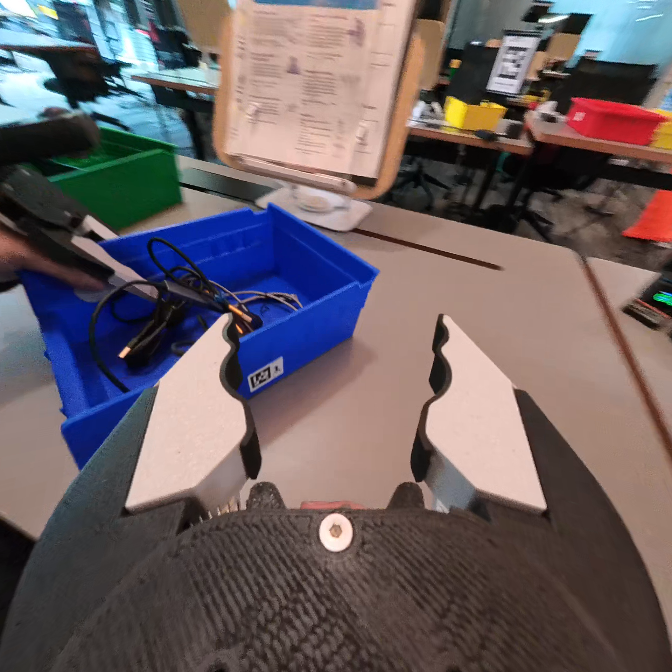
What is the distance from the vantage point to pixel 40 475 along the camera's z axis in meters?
0.235

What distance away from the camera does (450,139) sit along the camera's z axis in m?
1.395

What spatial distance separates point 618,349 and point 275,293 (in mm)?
502

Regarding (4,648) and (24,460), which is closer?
(4,648)

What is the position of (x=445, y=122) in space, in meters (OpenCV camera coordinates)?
(0.616, -1.197, 1.582)

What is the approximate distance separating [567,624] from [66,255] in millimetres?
369

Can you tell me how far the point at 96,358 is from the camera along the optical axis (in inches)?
10.80

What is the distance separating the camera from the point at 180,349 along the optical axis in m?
0.328

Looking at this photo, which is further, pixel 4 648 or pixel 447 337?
pixel 447 337

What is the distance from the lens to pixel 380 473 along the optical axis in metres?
0.260

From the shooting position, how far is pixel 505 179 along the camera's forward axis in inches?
81.69

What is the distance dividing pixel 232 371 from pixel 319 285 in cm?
29.5

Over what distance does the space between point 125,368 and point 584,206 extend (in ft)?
13.238

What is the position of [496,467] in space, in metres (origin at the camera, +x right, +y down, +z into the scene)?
(0.037, 0.030, 0.064)

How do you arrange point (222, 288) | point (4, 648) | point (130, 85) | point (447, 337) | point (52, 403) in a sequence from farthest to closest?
point (130, 85) → point (222, 288) → point (52, 403) → point (447, 337) → point (4, 648)

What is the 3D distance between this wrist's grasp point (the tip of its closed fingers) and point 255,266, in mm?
319

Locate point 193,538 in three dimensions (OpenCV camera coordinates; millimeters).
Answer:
(-25, 35, 49)

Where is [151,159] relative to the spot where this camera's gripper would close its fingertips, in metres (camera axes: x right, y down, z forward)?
(-0.329, -0.300, 0.349)

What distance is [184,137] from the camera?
3311mm

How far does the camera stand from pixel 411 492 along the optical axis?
2.31 inches

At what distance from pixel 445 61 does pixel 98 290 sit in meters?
4.990

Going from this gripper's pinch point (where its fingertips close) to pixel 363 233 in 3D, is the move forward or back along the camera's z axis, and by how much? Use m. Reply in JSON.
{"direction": "forward", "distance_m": 0.429}

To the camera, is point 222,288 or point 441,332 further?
point 222,288

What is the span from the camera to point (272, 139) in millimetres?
491

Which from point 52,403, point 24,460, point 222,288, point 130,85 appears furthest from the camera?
point 130,85

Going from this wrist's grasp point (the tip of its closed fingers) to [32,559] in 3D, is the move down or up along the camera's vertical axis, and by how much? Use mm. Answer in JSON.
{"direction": "down", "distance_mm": 53}

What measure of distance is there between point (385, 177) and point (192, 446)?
0.511m
